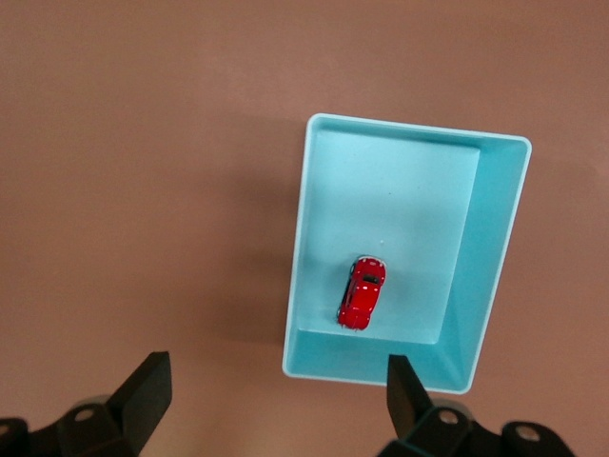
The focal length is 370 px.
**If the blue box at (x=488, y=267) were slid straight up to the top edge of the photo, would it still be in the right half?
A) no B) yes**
B

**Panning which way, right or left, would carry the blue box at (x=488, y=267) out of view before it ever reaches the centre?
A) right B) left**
B

